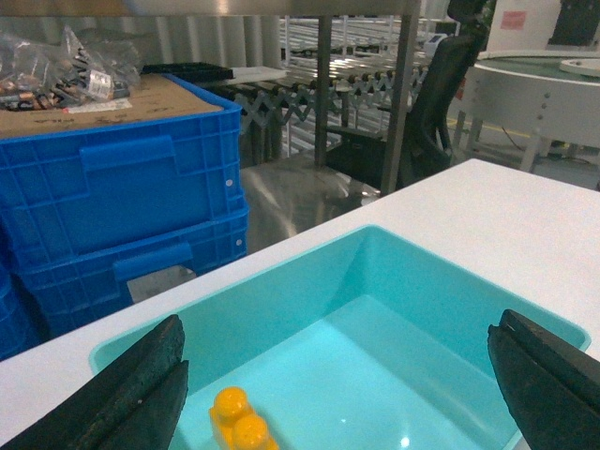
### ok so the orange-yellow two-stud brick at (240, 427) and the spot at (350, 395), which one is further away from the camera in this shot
The spot at (350, 395)

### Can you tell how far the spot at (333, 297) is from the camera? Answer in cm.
45.0 centimetres

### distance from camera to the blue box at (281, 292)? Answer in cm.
39.1 centimetres

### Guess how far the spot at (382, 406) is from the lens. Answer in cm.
35.3 centimetres

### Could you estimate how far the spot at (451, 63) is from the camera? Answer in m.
1.296 metres

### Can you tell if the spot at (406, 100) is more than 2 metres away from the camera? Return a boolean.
False

